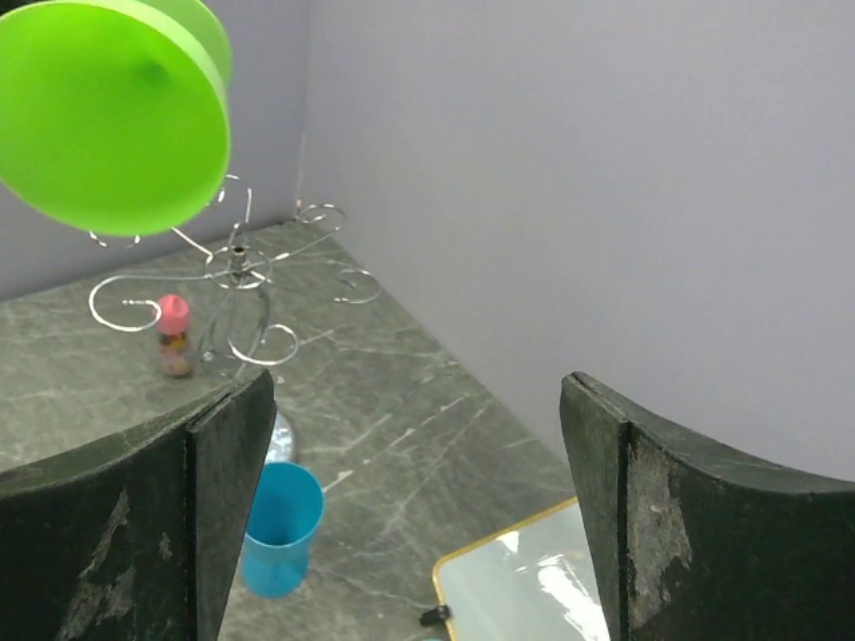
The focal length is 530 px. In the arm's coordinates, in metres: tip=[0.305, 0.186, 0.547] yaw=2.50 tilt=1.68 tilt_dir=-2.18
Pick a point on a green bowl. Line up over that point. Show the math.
Green bowl: at (114, 112)
Where the gripper would land: below the image
Offset right in the image: about -0.125 m
Offset up in the image: about 0.099 m
Image right, in the arm's axes = (cos(yaw), sin(yaw)) = (cos(2.50), sin(2.50)) = (-0.801, 0.598)
Image up, in the arm's axes = (-sin(yaw), cos(yaw)) = (-0.598, -0.801)
Move = offset right * image right + offset up * image up = -0.125 * (-0.801, 0.598) + 0.099 * (-0.598, -0.801) = (0.041, -0.154) m
Goal = tip + move = (0.305, 0.186) + (0.041, -0.154) = (0.346, 0.032) m
Length of the move = sqrt(0.041^2 + (-0.154)^2) = 0.159 m
Lined up before moving (within 0.02 m)? 0.159 >= 0.02, so no
